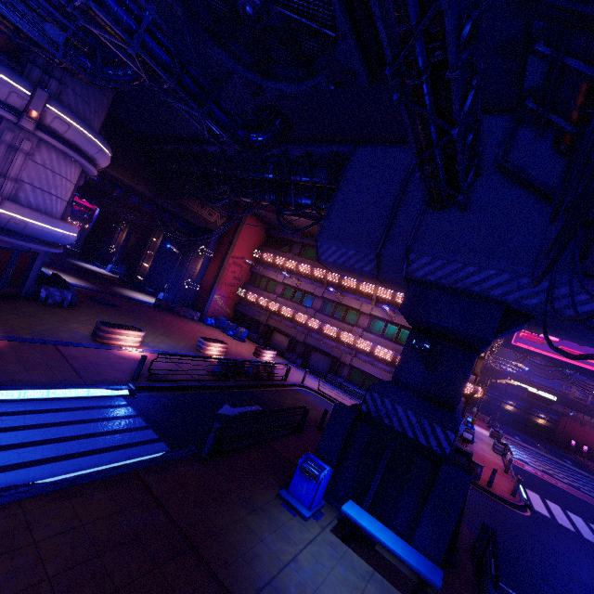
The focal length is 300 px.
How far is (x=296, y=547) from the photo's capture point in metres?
6.83

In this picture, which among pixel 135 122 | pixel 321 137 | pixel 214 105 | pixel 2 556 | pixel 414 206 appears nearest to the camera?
pixel 2 556

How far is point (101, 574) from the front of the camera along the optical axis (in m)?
4.72

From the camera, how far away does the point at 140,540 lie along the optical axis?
552cm

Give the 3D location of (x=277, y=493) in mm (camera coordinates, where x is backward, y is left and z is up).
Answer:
(-8328, 534, -5504)

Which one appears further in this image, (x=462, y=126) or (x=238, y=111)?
(x=238, y=111)

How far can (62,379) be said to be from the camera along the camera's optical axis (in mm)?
9805

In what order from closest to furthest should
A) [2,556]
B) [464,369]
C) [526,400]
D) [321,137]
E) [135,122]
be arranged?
[2,556], [464,369], [321,137], [135,122], [526,400]

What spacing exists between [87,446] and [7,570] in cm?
346

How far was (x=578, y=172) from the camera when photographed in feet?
15.0

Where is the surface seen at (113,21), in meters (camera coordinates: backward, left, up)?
(-7.81, 4.82, 7.24)

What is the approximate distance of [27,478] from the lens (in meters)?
6.05

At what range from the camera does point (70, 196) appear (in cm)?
1641

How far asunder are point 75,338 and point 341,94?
15.1 meters

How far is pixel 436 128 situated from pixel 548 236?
4144mm

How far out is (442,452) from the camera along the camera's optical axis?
8266 millimetres

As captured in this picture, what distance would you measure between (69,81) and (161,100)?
4103 mm

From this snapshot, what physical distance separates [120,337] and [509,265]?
16.1 metres

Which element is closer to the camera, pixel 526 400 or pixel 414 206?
pixel 414 206

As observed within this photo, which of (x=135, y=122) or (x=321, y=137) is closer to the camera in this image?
(x=321, y=137)

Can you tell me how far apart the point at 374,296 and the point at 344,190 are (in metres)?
14.4

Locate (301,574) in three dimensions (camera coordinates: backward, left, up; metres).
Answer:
(-6.16, -0.09, -5.77)

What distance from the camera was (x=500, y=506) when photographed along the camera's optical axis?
1468 centimetres
